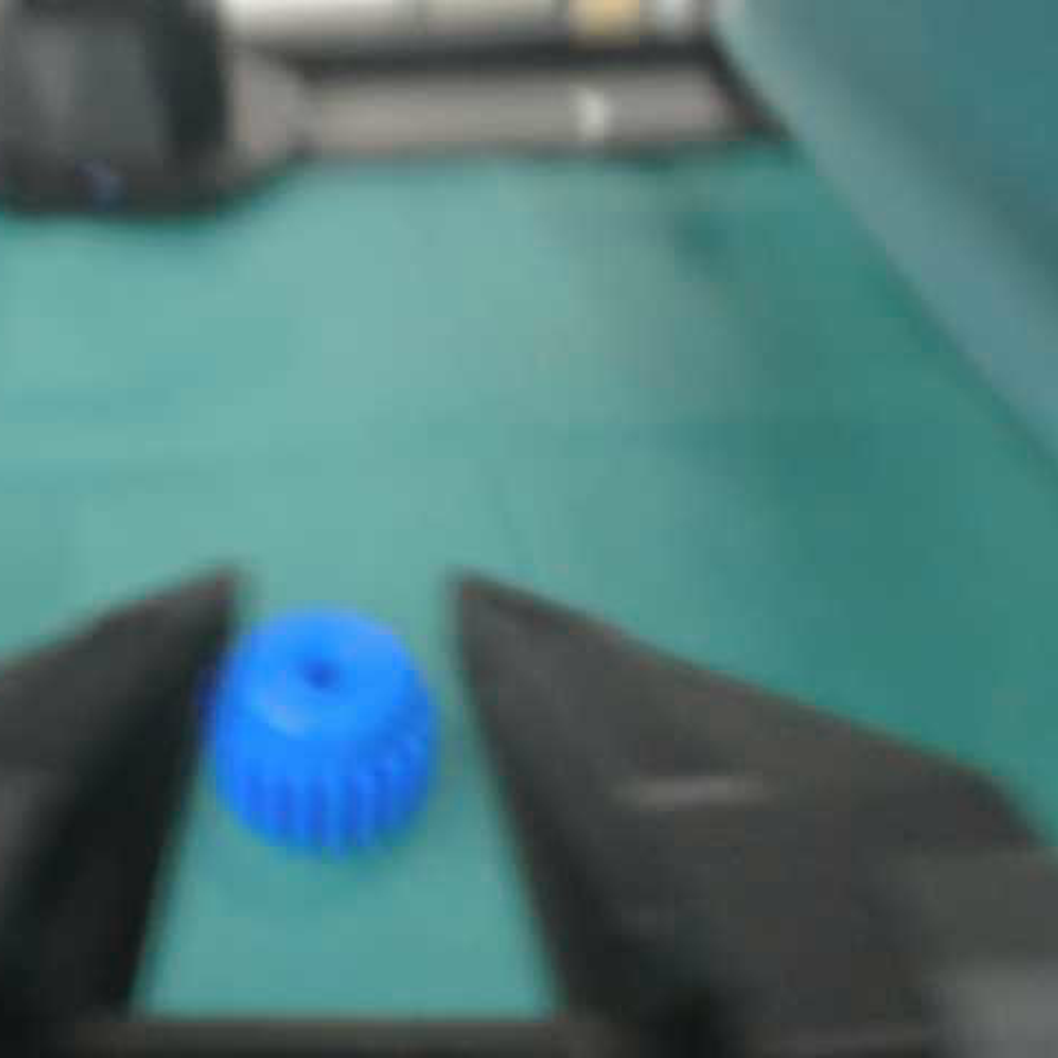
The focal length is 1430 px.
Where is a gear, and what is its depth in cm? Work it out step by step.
Location: (318, 730)
Edge pixels: (322, 609), (322, 851)
Span in the image = 851 − 609 = 242 px
Real span ≈ 7.0 cm
Distance from the camera = focal length × real span ÷ span in the image = 1430 × 7.0 ÷ 242 = 41.4 cm
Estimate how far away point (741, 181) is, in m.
0.75
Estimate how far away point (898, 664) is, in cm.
47.4
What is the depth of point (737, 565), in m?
0.51
